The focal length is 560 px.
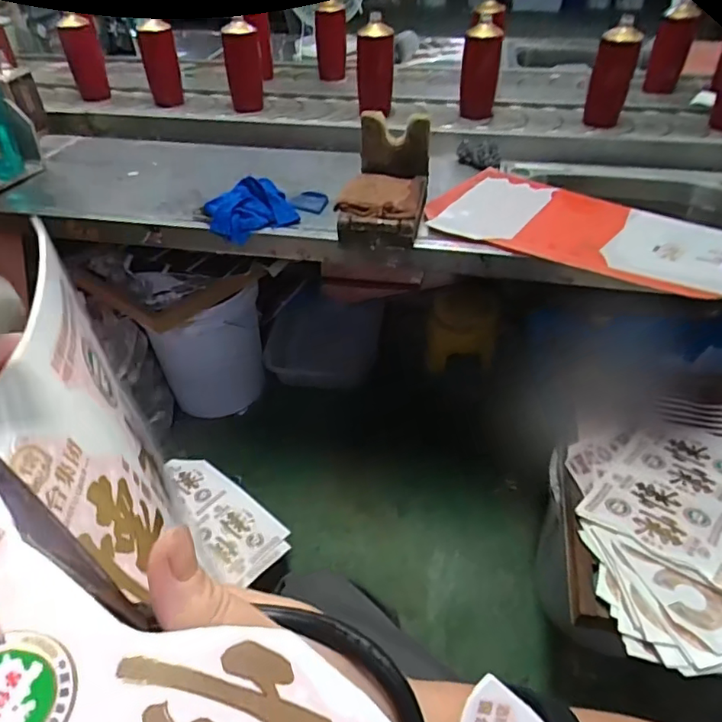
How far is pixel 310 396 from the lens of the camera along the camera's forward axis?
1634 millimetres

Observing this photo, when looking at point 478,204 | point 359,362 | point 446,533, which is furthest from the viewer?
point 359,362

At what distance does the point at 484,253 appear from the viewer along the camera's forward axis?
2.722 feet

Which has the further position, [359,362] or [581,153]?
[359,362]

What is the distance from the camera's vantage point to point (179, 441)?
142.1cm

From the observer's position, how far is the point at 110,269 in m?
1.28

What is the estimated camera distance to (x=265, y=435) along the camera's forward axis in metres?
1.49

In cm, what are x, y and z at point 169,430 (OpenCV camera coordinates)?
(-49.9, 18.2, 144.5)

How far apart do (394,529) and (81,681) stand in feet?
4.11

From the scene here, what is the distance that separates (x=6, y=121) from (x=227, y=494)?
836 millimetres

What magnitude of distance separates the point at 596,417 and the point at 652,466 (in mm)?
117

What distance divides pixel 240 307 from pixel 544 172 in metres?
0.75

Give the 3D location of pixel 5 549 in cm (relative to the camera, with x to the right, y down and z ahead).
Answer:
(-10.5, 5.6, 16.4)

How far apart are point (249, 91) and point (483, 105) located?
1.755 ft

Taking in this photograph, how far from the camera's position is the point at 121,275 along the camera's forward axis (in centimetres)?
126.6

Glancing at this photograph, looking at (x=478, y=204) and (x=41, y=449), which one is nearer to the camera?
(x=41, y=449)

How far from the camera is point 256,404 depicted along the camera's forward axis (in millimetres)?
1569

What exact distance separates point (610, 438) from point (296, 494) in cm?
73.0

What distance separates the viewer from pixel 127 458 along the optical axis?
24.3 cm

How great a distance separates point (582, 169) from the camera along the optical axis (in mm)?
1089

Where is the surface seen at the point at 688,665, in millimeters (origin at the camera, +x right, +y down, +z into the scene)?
(375, 349, 637)

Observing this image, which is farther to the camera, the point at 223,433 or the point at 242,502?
the point at 223,433

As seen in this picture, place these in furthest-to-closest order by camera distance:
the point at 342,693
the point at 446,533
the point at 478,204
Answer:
1. the point at 446,533
2. the point at 478,204
3. the point at 342,693
